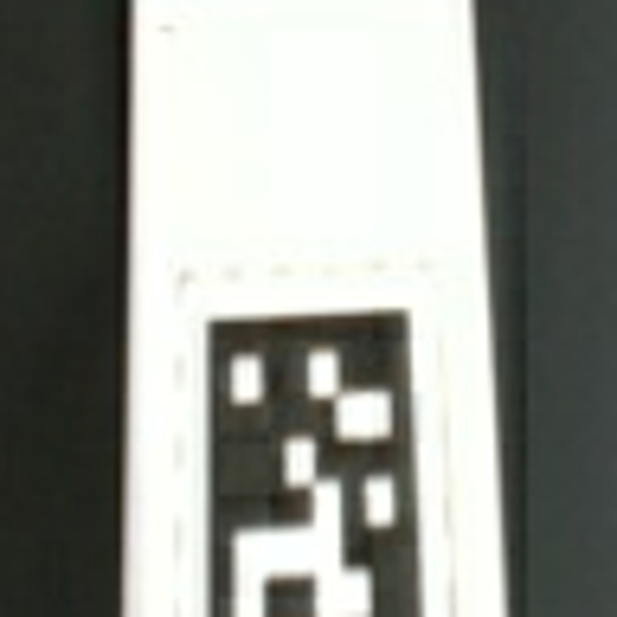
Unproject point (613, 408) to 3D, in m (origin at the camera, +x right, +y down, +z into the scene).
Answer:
(0.041, 0.008, 0.135)

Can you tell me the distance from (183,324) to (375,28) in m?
0.027

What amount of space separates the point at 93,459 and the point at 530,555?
58mm

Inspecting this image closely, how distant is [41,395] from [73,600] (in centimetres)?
1.7

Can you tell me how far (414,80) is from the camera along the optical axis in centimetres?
10.8

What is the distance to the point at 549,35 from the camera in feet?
0.485

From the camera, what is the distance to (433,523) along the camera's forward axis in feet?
0.317

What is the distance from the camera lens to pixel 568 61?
0.147 m

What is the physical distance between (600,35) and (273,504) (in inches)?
2.99

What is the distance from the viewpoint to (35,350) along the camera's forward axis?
13.8cm

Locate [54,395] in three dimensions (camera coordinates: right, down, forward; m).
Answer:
(-0.033, 0.007, 0.137)

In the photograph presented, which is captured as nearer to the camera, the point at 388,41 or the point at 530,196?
the point at 388,41

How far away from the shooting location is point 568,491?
0.434ft

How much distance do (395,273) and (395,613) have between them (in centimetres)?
2.0

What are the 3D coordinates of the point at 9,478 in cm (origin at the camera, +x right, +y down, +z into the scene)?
(-3.8, 1.3, 13.4)

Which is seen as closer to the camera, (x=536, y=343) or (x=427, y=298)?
(x=427, y=298)

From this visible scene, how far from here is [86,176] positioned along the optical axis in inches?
5.66

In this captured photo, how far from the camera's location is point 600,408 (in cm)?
13.5

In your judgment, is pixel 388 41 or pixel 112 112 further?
pixel 112 112

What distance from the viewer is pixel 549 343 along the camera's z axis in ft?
0.450
